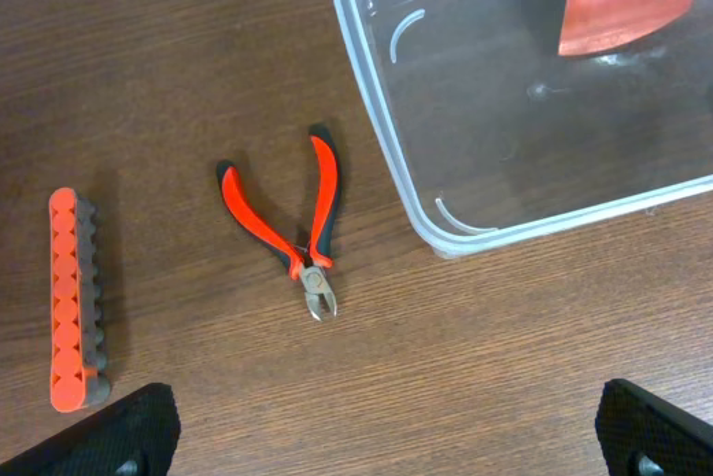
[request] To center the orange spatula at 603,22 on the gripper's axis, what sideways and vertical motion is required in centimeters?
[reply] right by 12.0, up by 7.7
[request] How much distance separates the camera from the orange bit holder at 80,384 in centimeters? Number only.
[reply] 22.7
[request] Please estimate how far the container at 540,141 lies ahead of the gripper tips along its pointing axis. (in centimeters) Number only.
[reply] 18.5
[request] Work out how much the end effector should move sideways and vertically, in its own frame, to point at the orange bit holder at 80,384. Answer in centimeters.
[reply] left by 15.9, down by 9.0
